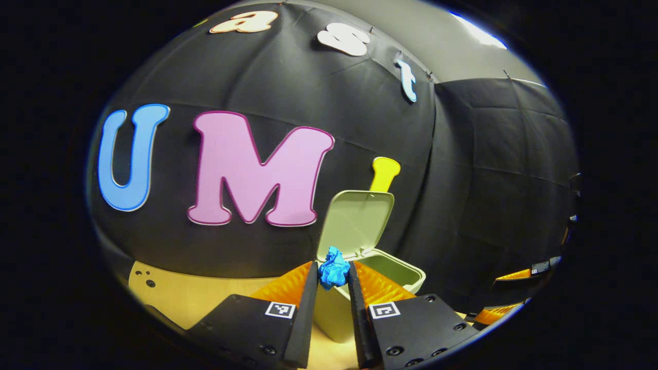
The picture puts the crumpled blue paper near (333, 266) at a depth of 12.1cm.
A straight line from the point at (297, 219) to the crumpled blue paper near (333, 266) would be 30.9cm long.
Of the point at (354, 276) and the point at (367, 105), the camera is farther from the point at (367, 105).
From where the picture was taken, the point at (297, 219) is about 41.7cm away.
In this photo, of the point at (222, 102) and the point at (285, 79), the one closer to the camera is the point at (222, 102).
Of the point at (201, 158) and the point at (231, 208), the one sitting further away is the point at (231, 208).
